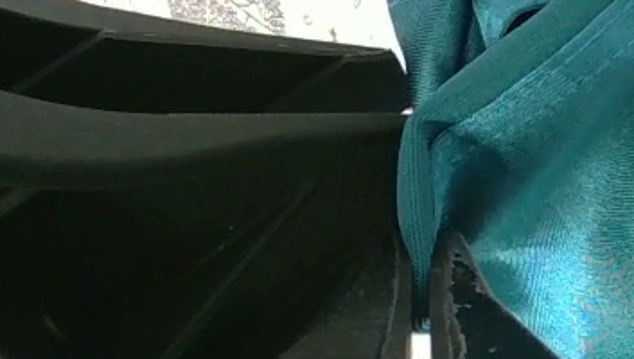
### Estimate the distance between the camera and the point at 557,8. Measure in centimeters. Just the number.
12.2

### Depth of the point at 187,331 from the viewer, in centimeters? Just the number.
12.7

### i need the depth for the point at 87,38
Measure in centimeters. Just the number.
14.0

